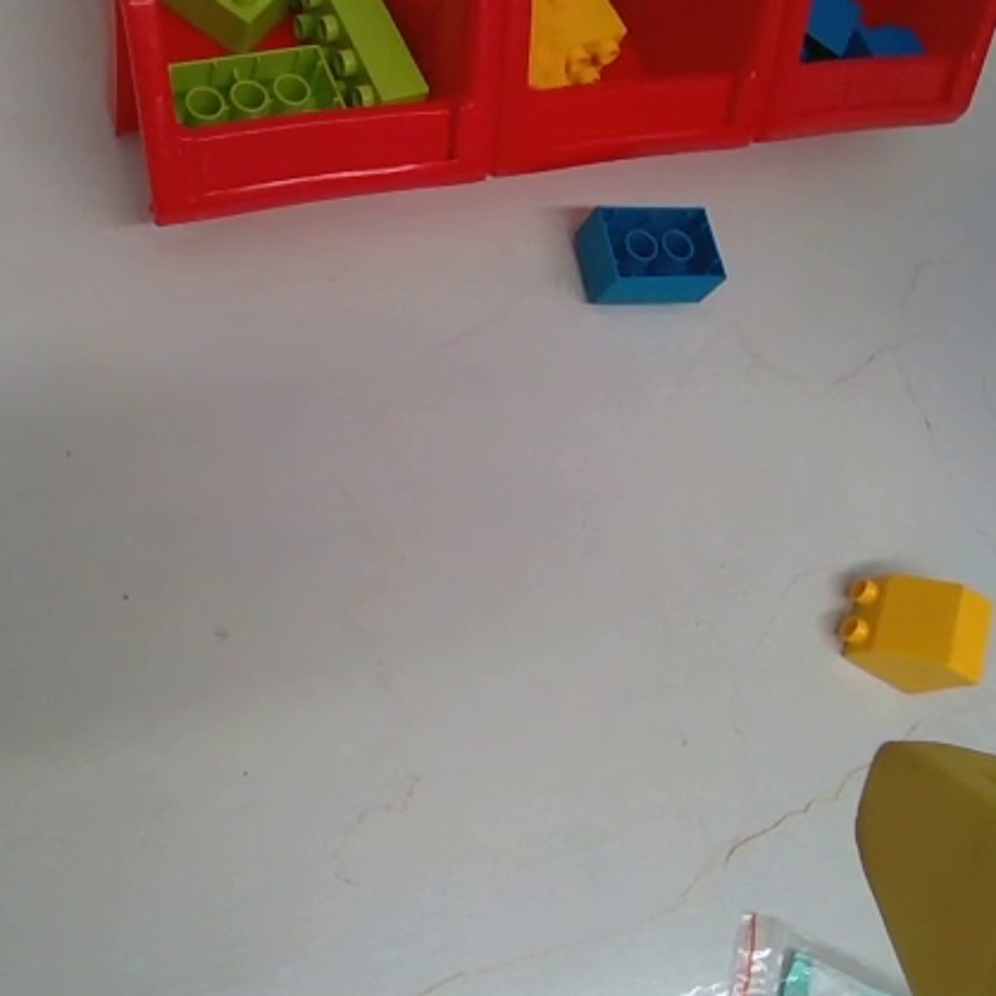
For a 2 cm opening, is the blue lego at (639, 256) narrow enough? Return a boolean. false
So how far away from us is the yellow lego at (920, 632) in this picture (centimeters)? From the viewpoint of this photo, the yellow lego at (920, 632) is 31.8 cm away.
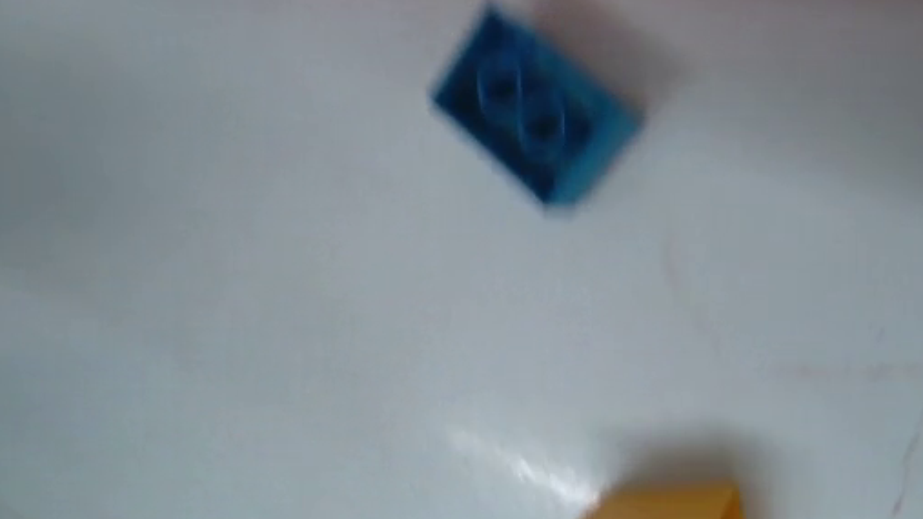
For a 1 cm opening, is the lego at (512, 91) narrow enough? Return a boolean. false
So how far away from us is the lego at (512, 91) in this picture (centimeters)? From the viewpoint of this photo, the lego at (512, 91) is 18.9 cm away.
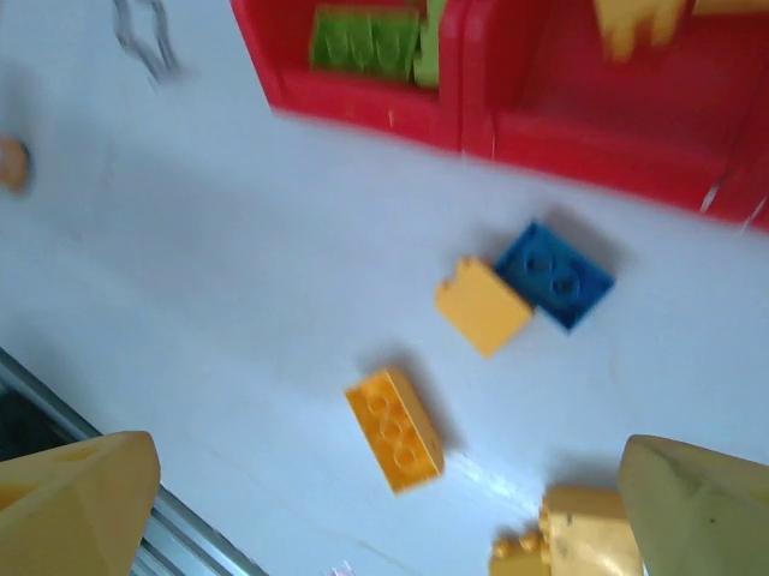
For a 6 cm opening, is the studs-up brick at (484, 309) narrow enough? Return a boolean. true
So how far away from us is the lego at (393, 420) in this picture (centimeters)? From the viewpoint of this photo, the lego at (393, 420) is 25.8 cm away.
